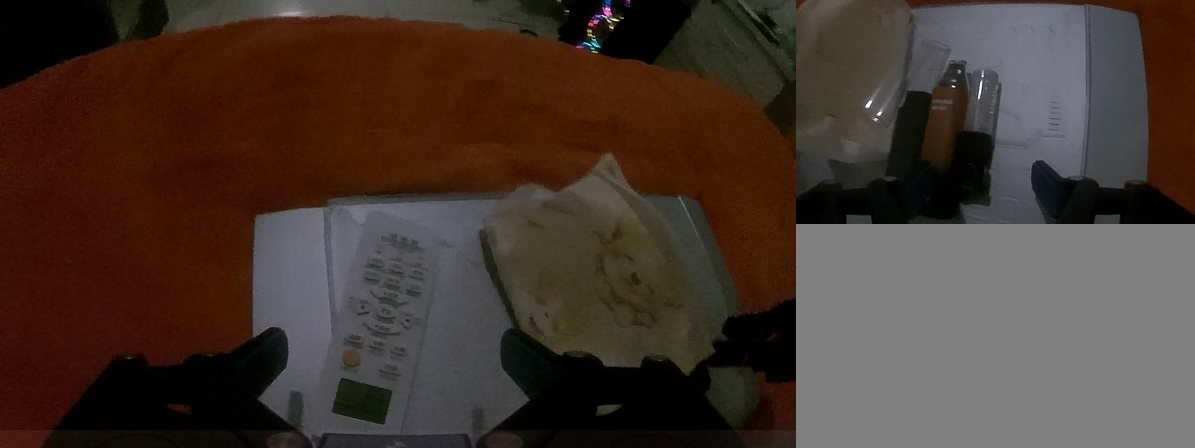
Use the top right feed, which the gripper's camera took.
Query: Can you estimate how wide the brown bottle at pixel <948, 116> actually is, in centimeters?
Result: 2.4 centimeters.
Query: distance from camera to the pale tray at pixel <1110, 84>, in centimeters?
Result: 17.9 centimeters.
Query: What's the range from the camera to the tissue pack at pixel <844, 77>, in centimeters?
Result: 17.6 centimeters.
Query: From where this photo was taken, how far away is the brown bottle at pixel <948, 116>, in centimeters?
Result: 17.9 centimeters.
